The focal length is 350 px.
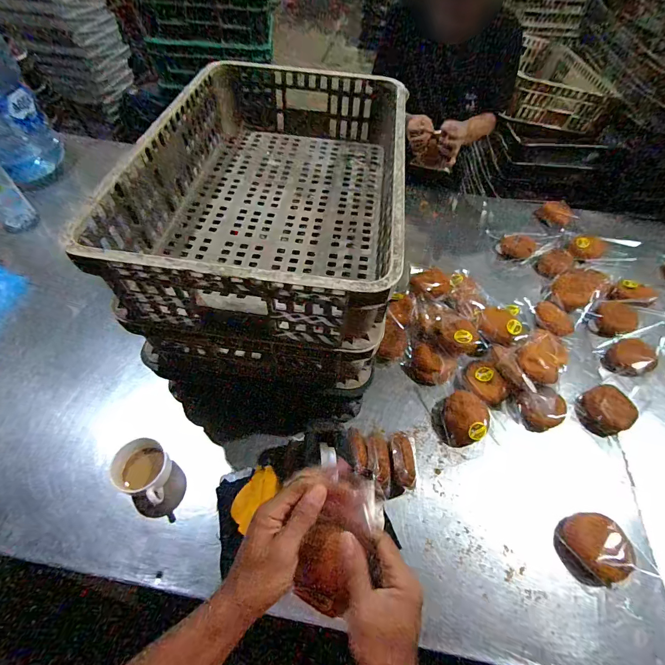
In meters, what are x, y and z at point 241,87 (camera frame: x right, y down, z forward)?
(-0.199, -0.536, 0.768)

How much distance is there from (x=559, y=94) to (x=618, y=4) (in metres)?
0.474

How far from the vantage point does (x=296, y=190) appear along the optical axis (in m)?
0.720

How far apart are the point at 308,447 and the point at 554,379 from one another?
1.739 feet

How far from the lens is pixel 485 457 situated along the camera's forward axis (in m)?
0.690

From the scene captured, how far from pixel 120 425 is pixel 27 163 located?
0.927 meters

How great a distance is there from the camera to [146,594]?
59.6cm

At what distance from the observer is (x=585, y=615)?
555mm

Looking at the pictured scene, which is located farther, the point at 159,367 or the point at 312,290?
the point at 159,367

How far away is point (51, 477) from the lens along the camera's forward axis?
61.7 centimetres

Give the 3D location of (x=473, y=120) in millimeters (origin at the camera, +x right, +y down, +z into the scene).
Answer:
(420, -634, 1049)

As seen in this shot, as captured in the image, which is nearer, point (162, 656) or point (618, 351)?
point (162, 656)

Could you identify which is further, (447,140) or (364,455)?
(447,140)

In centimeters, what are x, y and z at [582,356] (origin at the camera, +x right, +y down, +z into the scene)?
(57.3, 5.6, 80.5)

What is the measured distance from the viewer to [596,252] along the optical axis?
1.001 m

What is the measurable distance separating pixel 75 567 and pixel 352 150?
93.9 centimetres

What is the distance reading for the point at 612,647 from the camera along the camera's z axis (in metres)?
0.536

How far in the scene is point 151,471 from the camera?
0.608 metres

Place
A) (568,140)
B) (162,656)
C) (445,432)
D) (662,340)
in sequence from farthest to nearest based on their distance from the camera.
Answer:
(568,140) > (662,340) > (445,432) > (162,656)

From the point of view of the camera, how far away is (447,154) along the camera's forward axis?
0.969 m

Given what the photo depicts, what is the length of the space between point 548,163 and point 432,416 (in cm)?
116.7

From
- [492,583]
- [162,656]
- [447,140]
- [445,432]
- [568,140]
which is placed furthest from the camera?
[568,140]

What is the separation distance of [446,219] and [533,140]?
1.943 ft
